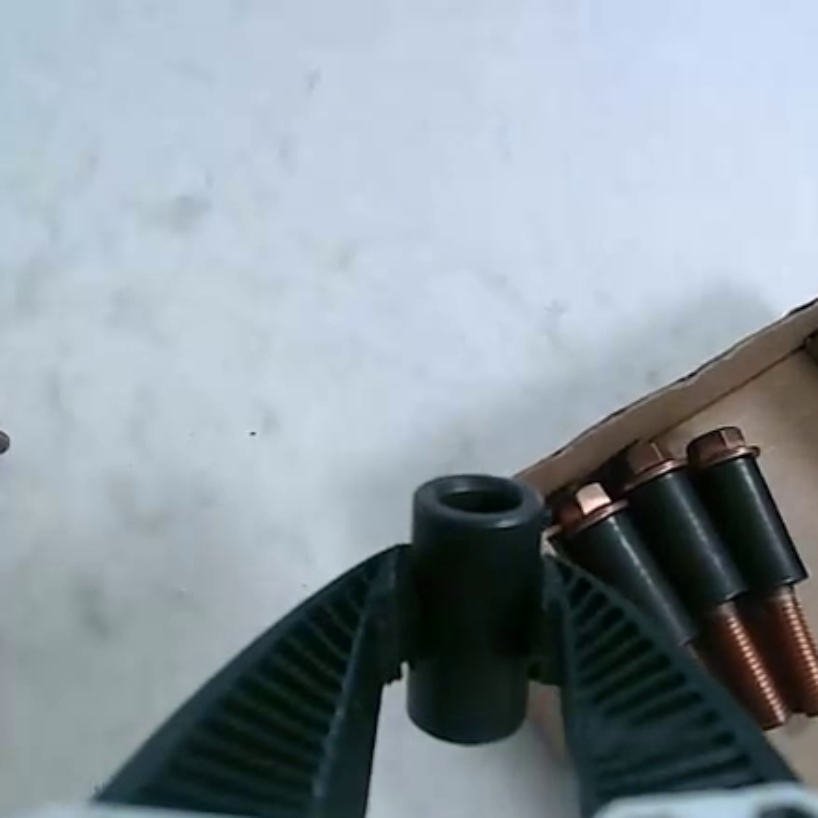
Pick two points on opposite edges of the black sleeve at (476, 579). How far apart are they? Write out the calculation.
True span ≈ 4.1 cm
Edge pixels: (470, 744), (480, 476)
Span in the image = √((480 - 470)² + (744 - 476)²) = 268 px
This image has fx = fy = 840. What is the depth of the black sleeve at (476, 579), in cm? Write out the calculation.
Depth = focal length · true span / span in the image = 840 · 4.1 / 268 = 12.9 cm
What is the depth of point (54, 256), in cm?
22.0
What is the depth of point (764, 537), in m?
0.203
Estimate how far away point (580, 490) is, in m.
0.200
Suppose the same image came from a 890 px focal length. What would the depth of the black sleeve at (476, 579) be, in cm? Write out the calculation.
Depth = focal length · true span / span in the image = 890 · 4.1 / 268 = 13.6 cm
